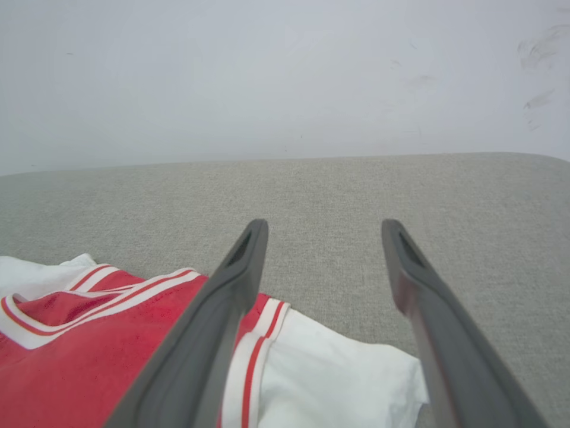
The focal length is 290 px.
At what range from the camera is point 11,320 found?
0.235m

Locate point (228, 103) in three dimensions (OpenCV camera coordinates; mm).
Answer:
(-106, -212, 571)

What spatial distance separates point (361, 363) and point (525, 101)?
56.0 cm

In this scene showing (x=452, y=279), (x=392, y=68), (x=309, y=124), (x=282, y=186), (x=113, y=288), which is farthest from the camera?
(x=309, y=124)

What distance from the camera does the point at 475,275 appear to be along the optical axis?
0.229m

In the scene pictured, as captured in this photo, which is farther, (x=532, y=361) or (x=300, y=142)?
(x=300, y=142)

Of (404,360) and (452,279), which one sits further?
(452,279)

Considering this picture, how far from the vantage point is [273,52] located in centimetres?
50.2

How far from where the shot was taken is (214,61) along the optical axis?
530mm

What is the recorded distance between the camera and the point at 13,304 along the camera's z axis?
246 millimetres

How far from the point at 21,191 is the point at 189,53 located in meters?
0.349

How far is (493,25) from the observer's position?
1.352 feet

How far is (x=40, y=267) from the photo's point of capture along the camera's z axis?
0.293 metres

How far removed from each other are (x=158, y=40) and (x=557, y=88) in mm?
709

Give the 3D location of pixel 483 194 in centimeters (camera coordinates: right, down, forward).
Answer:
(23.0, -2.3, 31.1)

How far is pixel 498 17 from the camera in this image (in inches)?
15.94

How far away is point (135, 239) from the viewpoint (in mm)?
331

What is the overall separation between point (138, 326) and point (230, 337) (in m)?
0.140

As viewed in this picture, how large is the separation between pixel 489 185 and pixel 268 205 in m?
0.268

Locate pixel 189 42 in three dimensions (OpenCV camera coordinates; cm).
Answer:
(-16.5, -29.7, 51.9)

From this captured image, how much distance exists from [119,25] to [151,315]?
1.787ft

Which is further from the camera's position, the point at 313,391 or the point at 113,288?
the point at 113,288

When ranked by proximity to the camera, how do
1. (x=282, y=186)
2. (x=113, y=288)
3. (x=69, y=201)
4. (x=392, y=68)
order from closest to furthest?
(x=113, y=288)
(x=282, y=186)
(x=69, y=201)
(x=392, y=68)
